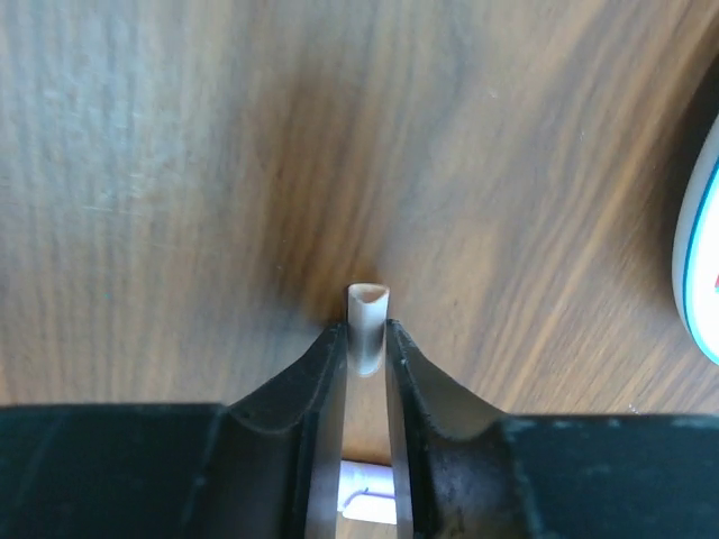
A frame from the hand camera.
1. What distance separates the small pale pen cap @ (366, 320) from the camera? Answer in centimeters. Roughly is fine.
It's 14 cm away.
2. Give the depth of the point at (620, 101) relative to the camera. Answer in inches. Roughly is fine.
The depth is 5 in.
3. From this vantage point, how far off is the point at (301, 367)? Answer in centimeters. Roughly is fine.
Somewhere near 10 cm.
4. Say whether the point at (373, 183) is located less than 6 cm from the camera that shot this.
No.
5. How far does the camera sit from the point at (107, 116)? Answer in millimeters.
Close to 101 mm.
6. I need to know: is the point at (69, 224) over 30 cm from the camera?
No.
